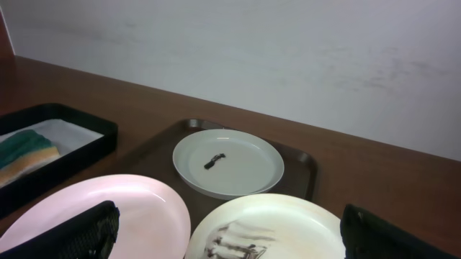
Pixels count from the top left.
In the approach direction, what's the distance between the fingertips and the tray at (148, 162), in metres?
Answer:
0.262 meters
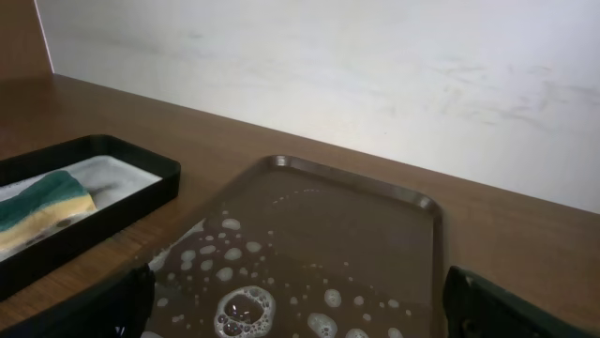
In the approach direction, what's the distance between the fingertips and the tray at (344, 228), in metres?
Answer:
0.263 meters
